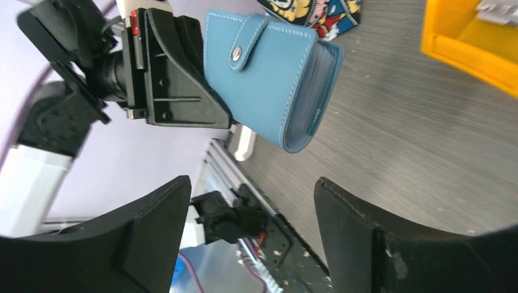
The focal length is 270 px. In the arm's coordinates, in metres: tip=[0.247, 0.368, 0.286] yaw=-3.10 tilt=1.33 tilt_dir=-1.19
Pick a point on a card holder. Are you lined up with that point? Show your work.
Card holder: pixel (272, 67)
Going straight down, the gripper lands at: (437, 203)
Error right in the image ≈ 0.015 m, ignoring height (the point only appears left of the landing spot because of the viewpoint)
Error up in the image ≈ 0.069 m
Image right, in the arm's axes = (cos(yaw), sin(yaw)) = (cos(-3.10), sin(-3.10)) = (-0.999, -0.042)
Image up, in the arm's axes = (-sin(yaw), cos(yaw)) = (0.042, -0.999)
Move = error right · image right + error up · image up = 0.015 · (-0.999, -0.042) + 0.069 · (0.042, -0.999) = (-0.012, -0.070) m
Goal = tip + move = (0.247, 0.368) + (-0.012, -0.070) = (0.235, 0.298) m
Distance to move = √((-0.012)² + (-0.070)²) = 0.071 m
Lined up (within 0.02 m)? 0.071 ≥ 0.02, so no
